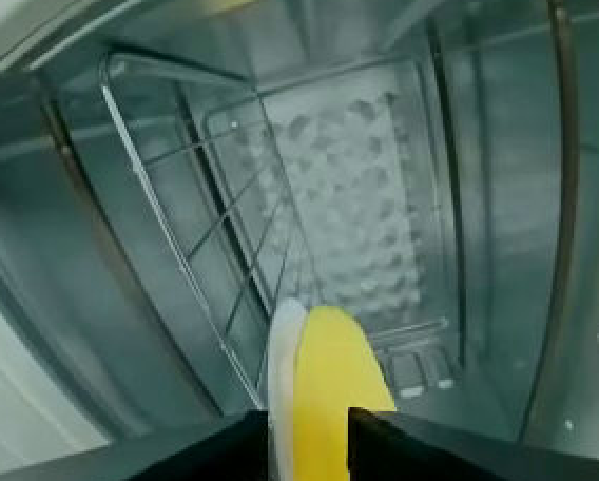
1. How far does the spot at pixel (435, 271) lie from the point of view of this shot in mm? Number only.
334
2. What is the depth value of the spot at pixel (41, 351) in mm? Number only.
91
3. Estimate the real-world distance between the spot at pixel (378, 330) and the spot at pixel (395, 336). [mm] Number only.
21
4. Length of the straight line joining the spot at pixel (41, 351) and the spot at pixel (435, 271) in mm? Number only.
343
